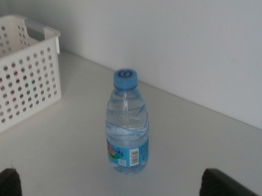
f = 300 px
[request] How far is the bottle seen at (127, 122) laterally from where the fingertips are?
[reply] right 3.7 cm
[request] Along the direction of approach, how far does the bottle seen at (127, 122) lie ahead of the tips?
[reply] approx. 27.5 cm
